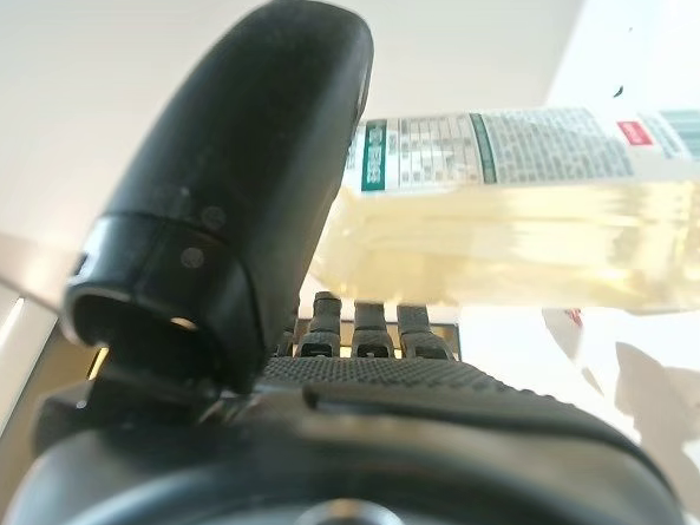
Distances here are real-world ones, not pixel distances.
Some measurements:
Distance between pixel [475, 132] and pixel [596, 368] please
12.7 cm
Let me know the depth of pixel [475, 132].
13.2 cm
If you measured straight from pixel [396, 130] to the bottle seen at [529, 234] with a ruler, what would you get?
5.9 cm
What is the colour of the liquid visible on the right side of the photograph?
The liquid is pale yellow.
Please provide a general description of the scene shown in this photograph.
A black robotic hand, with a large thumb in the foreground and several fingers behind it, is seen from a camera at its wrist. A transparent container with a printed label lies sideways beyond the thumb, extending to the right edge of the view. The surroundings are bright and mostly white.
